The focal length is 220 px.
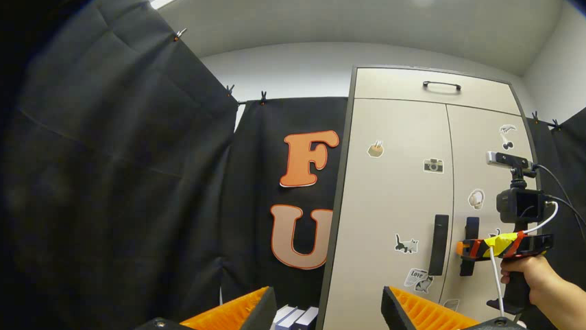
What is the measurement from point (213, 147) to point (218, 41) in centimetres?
215.5

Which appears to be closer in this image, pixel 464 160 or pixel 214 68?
pixel 464 160

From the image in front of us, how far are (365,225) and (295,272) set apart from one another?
0.61 meters

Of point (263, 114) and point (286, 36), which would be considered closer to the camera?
point (263, 114)

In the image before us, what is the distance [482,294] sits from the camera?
0.879 feet

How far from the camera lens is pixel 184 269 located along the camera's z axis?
0.73 meters

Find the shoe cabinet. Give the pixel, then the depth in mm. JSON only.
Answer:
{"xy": [401, 137], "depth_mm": 482}

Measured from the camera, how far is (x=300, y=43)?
6.837 ft

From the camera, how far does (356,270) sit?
15.85 inches

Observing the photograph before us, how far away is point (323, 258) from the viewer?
0.84 meters

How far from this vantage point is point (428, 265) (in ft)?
1.14

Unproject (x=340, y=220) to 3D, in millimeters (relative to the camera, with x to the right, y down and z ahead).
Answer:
(102, 137, 454)

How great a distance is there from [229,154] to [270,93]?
0.53 meters

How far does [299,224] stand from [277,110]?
705mm

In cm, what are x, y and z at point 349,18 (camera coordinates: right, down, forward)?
(45.9, -163.3, 163.6)

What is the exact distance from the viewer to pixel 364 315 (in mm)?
357

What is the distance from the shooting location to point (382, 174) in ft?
1.52

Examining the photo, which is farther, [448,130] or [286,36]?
[286,36]
